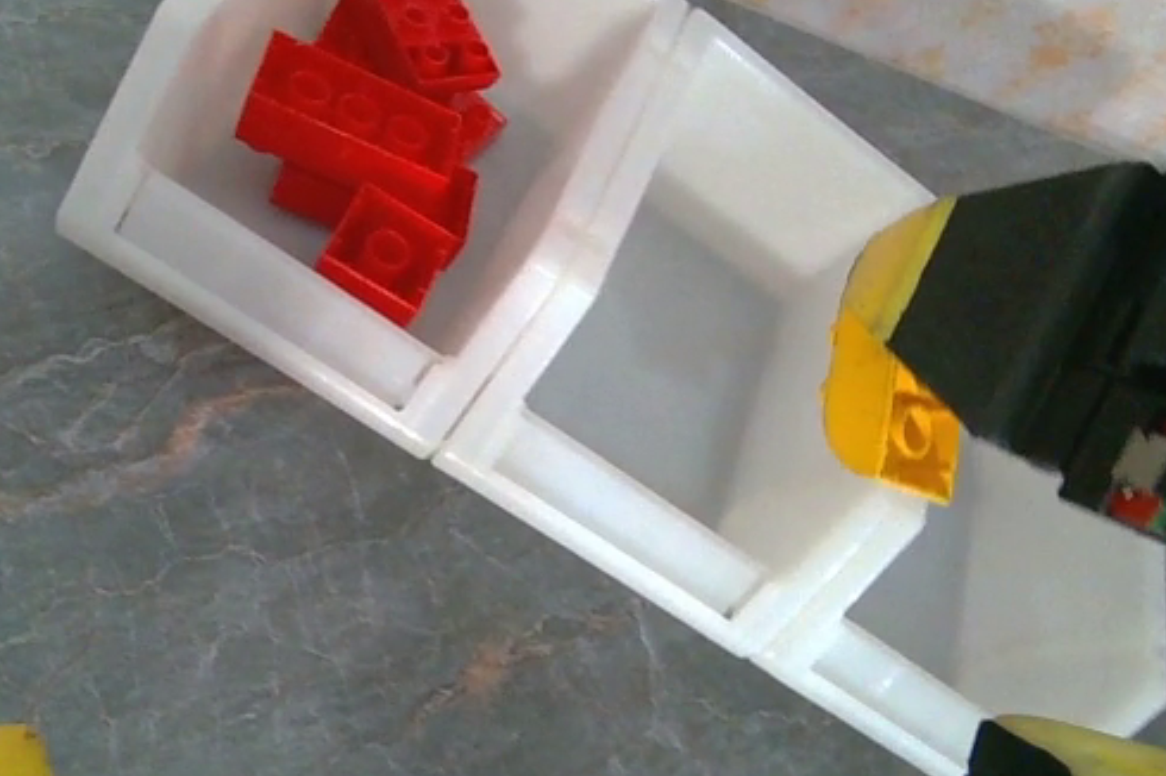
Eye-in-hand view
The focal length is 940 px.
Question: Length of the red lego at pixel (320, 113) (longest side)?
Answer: approx. 6.4 centimeters

